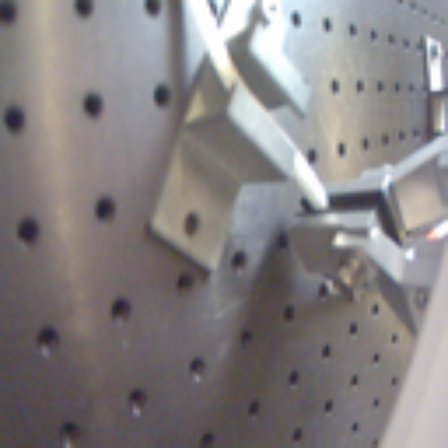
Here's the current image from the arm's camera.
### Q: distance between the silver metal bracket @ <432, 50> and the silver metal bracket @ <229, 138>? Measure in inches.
around 8.8 inches

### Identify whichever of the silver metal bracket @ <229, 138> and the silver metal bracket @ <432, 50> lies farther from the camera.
the silver metal bracket @ <432, 50>

